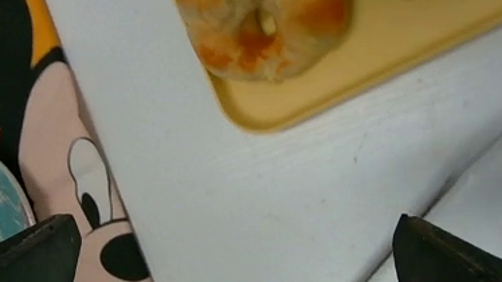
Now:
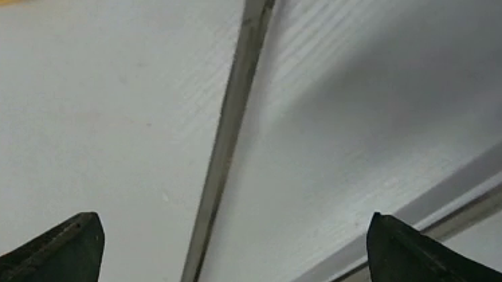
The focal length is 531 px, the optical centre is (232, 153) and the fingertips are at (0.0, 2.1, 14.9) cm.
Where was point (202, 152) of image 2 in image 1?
[343, 273]
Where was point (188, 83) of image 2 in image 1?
[351, 226]
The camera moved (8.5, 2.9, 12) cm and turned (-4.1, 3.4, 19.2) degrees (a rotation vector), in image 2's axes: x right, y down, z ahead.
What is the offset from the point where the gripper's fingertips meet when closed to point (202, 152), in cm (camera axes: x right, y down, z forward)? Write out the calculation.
In image 1: (343, 273)
Lens distortion: small
Without the rotation = (343, 273) rotated by (4.1, -3.4, -19.2) degrees = (336, 196)
Shift in x = 336 − 202 = 134 px
Pixels from centre = 336 − 232 = 104 px
Depth = (focal length × move right − pixels from centre × move ahead) ÷ shift = (531 × 8.5 − 104 × 12) ÷ 134 = (4513.5 − 1248) ÷ 134 = 3265.5 ÷ 134 = 24.4 cm
Right of the camera = (x − centre x) × depth ÷ focal length = (202 − 232) × 24.4 ÷ 531 = -1.4 cm
Down from the camera = (y − centre y) × depth ÷ focal length = (152 − 153) × 24.4 ÷ 531 = 0.0 cm
From the fingertips = (right, down, depth) − fingertips = (-1.4, 0.0, 24.4) − (0.0, 2.1, 14.9) = (-1.4, -2.1, 9.5) cm
Between the fingers? no
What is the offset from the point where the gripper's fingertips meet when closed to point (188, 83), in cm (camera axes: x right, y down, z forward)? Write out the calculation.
In image 1: (351, 226)
Lens distortion: small
Without the rotation = (351, 226) rotated by (4.1, -3.4, -19.2) degrees = (329, 150)
Shift in x = 329 − 188 = 141 px
Pixels from centre = 329 − 232 = 97 px
Depth = (focal length × move right − pixels from centre × move ahead) ÷ shift = (531 × 8.5 − 97 × 12) ÷ 141 = (4513.5 − 1164) ÷ 141 = 3349.5 ÷ 141 = 23.8 cm
Right of the camera = (x − centre x) × depth ÷ focal length = (188 − 232) × 23.8 ÷ 531 = -2.0 cm
Down from the camera = (y − centre y) × depth ÷ focal length = (83 − 153) × 23.8 ÷ 531 = -3.1 cm
From the fingertips = (right, down, depth) − fingertips = (-2.0, -3.1, 23.8) − (0.0, 2.1, 14.9) = (-2.0, -5.2, 8.9) cm
Between the fingers? no
